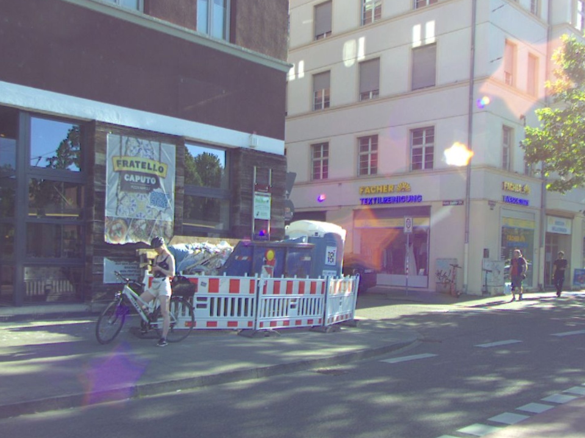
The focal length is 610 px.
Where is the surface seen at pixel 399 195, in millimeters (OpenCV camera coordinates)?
(4580, -971, 27824)

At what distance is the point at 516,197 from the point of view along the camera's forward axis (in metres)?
27.3

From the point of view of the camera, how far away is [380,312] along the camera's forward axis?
676 inches

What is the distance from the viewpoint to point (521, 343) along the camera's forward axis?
1209 cm

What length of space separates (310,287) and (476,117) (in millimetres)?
16144

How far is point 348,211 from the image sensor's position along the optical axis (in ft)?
97.4

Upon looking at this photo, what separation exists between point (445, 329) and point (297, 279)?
4.17 m

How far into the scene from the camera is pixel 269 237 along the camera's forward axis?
46.0 feet

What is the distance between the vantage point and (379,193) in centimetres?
2849

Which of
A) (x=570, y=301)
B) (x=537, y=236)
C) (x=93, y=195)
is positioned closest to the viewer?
(x=93, y=195)

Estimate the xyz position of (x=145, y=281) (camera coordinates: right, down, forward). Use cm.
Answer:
(-227, 92, 911)

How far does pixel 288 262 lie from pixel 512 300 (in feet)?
42.9

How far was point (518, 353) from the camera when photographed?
1072 centimetres

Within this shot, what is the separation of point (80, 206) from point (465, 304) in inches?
512

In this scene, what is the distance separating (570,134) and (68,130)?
19844 mm

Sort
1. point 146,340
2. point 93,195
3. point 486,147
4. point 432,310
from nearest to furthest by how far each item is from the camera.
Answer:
1. point 146,340
2. point 93,195
3. point 432,310
4. point 486,147

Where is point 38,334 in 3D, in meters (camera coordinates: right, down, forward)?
(-4.05, 1.77, 9.10)

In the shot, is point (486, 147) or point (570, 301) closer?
point (570, 301)

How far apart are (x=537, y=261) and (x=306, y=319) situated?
19.9 metres

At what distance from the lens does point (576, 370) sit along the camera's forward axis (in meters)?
9.26

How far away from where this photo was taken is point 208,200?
58.5 feet

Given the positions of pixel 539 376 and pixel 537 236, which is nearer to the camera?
pixel 539 376

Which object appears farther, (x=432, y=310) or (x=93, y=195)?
(x=432, y=310)
